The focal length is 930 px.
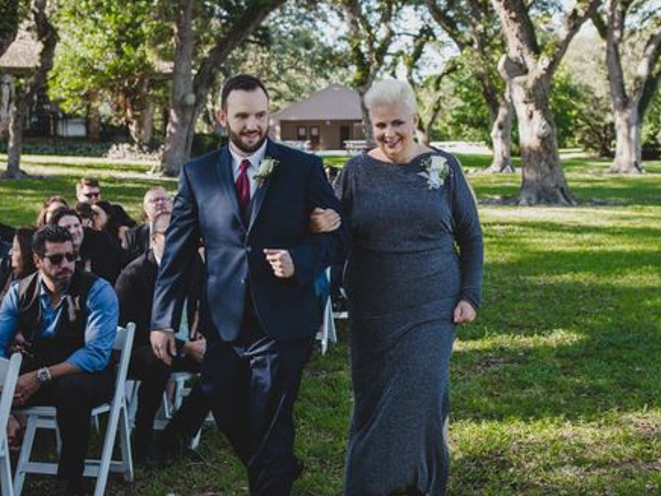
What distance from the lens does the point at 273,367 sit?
4174mm

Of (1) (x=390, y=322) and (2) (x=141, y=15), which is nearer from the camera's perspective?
(1) (x=390, y=322)

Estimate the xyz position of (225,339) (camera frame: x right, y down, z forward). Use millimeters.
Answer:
(-473, 410, 4216)

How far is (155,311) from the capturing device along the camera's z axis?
4318mm

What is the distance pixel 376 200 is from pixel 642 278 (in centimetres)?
887

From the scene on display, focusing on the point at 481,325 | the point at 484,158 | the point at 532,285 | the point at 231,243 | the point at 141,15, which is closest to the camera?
the point at 231,243

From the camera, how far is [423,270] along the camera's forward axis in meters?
4.50

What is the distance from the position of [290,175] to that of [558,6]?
33246 millimetres

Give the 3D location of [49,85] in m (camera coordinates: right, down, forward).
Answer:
(-12.14, -7.02, 40.73)

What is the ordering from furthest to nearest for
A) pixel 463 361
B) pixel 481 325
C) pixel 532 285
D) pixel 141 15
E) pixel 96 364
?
pixel 141 15 > pixel 532 285 > pixel 481 325 > pixel 463 361 > pixel 96 364

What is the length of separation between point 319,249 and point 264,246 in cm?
24

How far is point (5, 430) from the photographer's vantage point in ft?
14.9

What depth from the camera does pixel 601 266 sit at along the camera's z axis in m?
13.4

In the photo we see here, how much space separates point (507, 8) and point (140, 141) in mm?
25922

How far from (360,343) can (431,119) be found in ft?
135

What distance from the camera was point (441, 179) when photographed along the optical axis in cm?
452

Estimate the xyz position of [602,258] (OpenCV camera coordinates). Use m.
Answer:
(4.21, 0.17, 14.17)

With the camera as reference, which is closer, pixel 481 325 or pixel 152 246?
pixel 152 246

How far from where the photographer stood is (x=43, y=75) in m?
23.2

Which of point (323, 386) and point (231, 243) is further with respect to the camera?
point (323, 386)

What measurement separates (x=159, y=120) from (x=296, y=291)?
183ft

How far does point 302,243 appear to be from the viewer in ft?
13.8

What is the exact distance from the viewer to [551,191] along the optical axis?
23.3m
